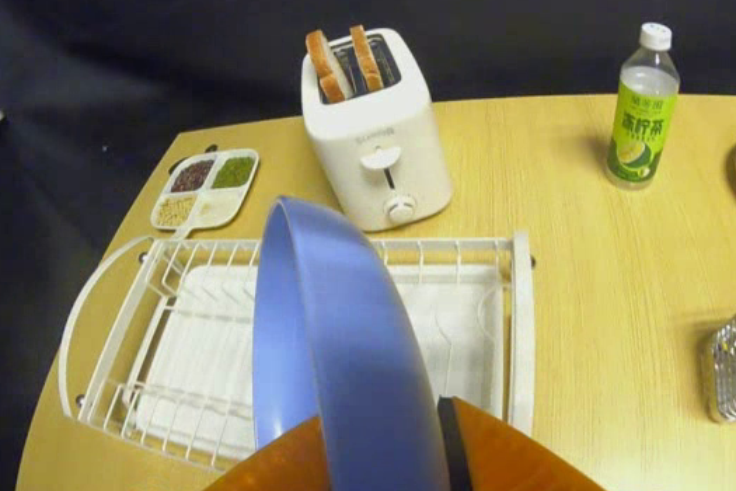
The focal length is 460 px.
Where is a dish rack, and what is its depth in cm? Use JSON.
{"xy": [154, 344], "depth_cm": 44.4}
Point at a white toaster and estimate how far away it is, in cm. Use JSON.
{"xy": [376, 133], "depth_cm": 39.5}
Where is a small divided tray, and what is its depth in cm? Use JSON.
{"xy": [208, 191], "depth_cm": 58.0}
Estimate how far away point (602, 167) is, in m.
0.513
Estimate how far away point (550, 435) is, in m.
0.319
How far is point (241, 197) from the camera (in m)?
0.562
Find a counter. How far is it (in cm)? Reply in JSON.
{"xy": [617, 288], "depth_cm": 40.3}
